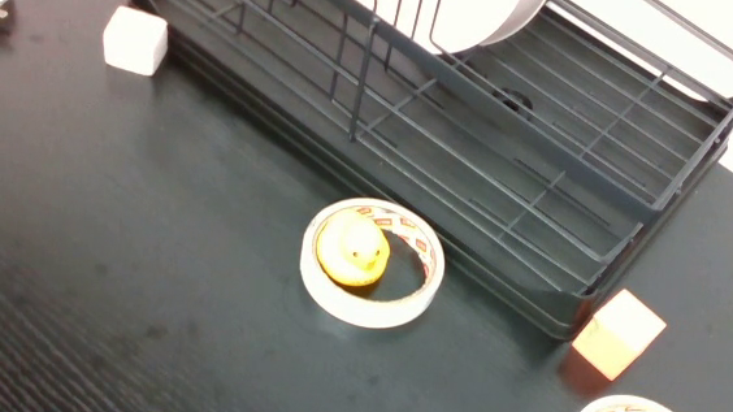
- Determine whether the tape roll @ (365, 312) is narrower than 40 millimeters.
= nope
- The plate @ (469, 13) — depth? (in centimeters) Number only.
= 61.0
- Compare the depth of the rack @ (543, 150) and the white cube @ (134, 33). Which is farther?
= white cube
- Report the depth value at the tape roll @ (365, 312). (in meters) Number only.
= 0.487
